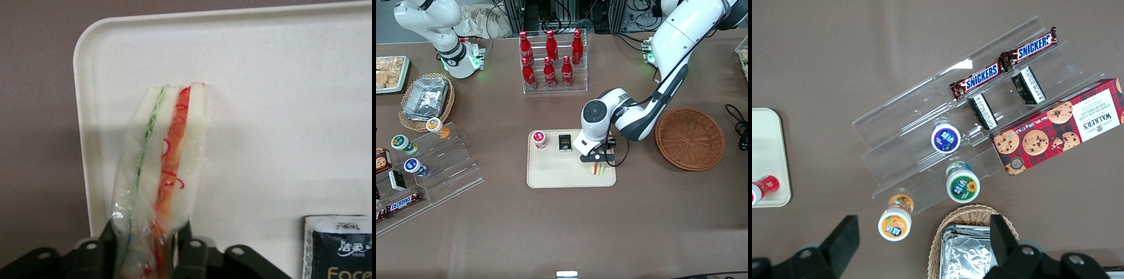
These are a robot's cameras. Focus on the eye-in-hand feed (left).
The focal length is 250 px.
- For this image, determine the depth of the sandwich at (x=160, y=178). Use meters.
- 0.15 m.
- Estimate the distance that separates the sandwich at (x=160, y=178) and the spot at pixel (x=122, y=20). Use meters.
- 0.14 m.
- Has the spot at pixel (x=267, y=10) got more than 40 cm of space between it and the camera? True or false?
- False.
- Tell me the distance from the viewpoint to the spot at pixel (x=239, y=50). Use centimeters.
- 21 cm.
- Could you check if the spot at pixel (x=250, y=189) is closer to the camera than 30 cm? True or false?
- True.
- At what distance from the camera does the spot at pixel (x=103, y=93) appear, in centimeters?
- 22 cm.
